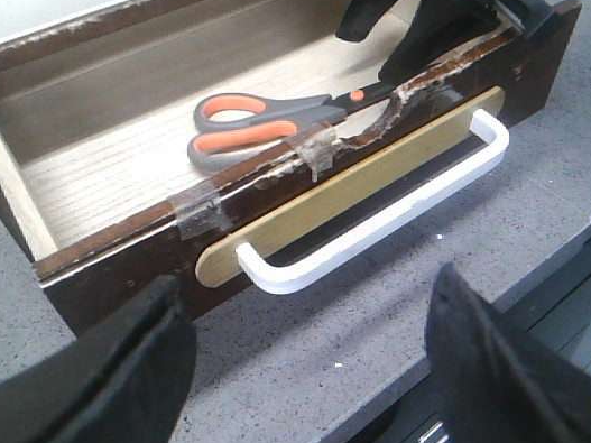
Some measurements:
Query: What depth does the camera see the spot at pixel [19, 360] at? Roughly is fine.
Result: 40cm
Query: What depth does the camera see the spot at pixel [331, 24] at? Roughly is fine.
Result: 44cm
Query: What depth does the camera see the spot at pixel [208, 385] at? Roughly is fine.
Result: 37cm
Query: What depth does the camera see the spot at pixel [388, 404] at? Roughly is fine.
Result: 38cm
